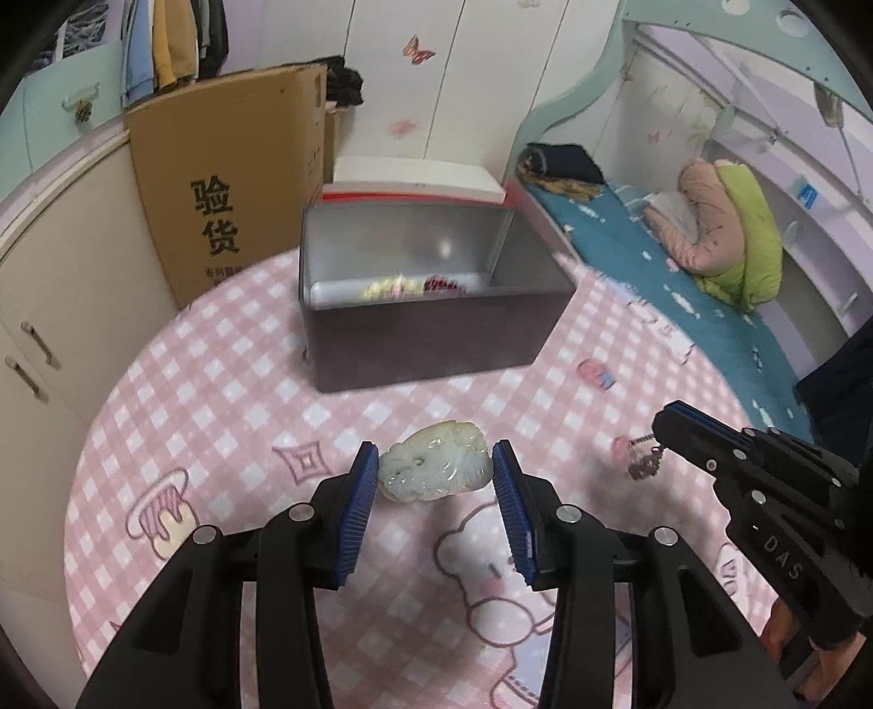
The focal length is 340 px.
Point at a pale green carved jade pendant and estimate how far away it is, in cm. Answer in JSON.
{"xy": [434, 464], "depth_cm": 11.8}
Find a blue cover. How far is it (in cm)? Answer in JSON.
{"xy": [682, 284], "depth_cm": 100.2}
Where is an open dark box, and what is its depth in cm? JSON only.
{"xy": [426, 298], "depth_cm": 14.4}
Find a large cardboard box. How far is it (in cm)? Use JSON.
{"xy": [229, 180], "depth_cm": 56.0}
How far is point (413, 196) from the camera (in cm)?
110.3
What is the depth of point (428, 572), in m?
0.135
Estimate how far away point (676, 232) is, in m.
1.087
